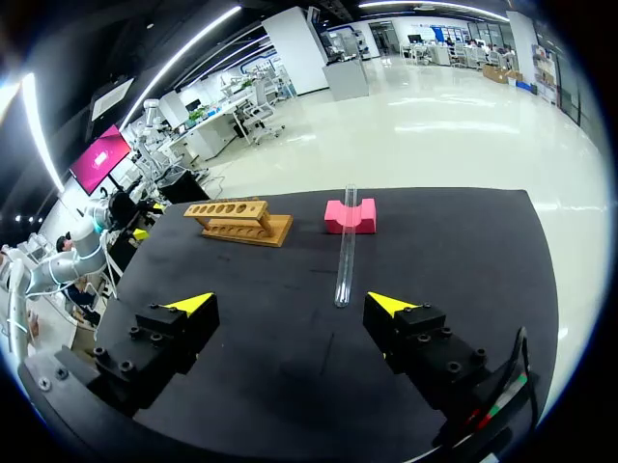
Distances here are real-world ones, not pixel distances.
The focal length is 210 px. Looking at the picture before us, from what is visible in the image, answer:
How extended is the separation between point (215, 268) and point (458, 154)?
2092mm

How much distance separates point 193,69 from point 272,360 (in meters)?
7.214

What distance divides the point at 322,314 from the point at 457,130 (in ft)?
8.266

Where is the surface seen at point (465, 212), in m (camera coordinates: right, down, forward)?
(0.287, -0.020, 0.258)

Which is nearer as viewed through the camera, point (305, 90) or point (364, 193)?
point (364, 193)

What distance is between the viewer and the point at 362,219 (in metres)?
0.295

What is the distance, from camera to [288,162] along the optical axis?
7.452ft

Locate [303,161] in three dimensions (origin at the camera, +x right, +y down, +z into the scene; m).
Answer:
(0.080, -0.695, 2.175)

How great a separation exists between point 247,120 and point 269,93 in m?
2.065

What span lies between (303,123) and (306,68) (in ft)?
7.413

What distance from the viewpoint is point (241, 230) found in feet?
1.391

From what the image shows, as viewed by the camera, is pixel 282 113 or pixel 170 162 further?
pixel 282 113

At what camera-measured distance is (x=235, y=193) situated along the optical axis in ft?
7.414

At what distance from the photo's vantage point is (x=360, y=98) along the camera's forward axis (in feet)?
9.891

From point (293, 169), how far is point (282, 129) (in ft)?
4.583

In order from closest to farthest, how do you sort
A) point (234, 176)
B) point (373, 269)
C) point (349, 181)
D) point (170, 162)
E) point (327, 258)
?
point (373, 269), point (327, 258), point (349, 181), point (234, 176), point (170, 162)

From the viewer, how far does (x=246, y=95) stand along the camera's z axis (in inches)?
135.11

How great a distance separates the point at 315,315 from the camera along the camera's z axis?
260mm

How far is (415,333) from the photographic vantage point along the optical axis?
62 millimetres

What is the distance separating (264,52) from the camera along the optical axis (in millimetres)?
4331

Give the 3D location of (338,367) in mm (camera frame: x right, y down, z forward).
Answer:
(51, 175, 200)

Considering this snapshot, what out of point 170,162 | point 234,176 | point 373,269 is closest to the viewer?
point 373,269

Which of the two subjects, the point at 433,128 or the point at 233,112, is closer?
the point at 433,128
